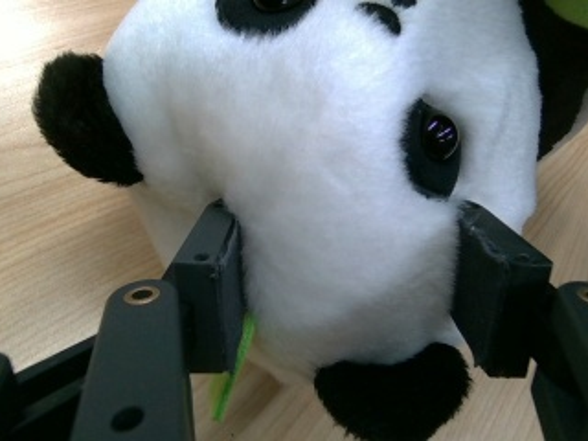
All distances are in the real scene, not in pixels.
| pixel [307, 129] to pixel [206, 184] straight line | 2.9cm |
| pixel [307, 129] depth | 7.8cm |
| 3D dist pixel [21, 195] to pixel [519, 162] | 16.0cm |
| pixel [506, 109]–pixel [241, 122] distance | 5.5cm |
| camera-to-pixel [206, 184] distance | 9.3cm |
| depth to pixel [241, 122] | 7.7cm |
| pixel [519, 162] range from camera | 8.6cm |
